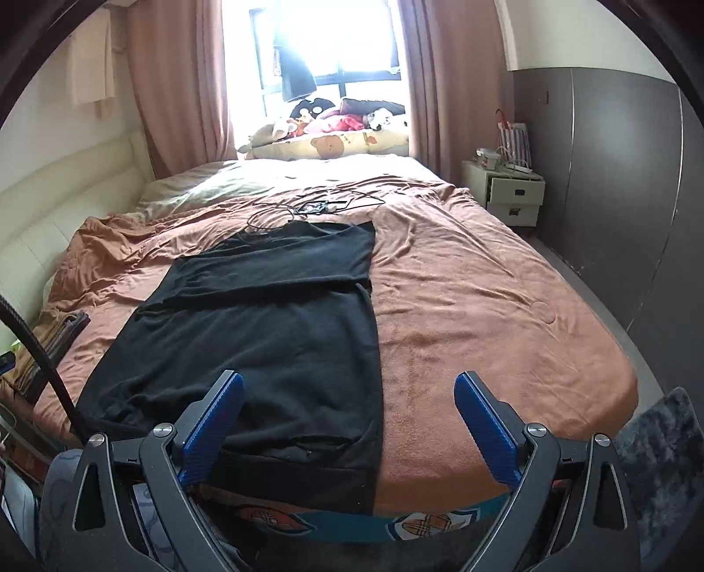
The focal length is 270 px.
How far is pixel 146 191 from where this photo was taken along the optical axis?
143.2cm

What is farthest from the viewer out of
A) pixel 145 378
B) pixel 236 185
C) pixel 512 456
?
pixel 236 185

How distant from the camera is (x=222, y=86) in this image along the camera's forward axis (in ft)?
4.274

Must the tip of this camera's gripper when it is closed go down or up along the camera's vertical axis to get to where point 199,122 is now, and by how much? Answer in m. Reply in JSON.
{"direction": "up", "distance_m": 1.198}

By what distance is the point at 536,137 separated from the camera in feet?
4.026

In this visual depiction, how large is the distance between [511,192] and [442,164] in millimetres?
505

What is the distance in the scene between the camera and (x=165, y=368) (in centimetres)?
34.7

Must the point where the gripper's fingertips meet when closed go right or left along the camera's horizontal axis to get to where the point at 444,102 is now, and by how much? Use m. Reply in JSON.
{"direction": "right", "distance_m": 0.634}

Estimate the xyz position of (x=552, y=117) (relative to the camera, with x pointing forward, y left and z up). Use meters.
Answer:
(1.011, -1.185, 1.045)

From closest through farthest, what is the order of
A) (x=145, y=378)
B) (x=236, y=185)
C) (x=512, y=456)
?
(x=512, y=456), (x=145, y=378), (x=236, y=185)

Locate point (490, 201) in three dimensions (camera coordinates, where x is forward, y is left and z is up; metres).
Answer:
(1.436, -0.857, 0.580)

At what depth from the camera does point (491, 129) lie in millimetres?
1535

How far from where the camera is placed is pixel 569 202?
1.143 metres

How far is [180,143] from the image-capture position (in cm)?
141.5

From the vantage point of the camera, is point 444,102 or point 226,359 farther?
point 444,102

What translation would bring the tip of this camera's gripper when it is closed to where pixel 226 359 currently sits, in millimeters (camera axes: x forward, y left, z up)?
(233, 168, -48)

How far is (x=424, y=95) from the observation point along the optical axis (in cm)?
139.3

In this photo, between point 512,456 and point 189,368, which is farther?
point 189,368

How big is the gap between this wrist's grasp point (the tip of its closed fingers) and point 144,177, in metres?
2.161

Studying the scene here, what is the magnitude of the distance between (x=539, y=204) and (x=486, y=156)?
0.473 meters

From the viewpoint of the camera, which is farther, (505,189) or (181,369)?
(505,189)

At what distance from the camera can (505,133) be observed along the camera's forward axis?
4.587ft

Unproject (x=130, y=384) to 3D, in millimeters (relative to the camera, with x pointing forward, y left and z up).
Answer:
(310, 321, -126)

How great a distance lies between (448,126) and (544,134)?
656mm

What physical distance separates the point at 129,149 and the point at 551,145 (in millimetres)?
2745

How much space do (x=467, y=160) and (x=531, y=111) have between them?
618 mm

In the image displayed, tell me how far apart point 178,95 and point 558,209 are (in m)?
2.527
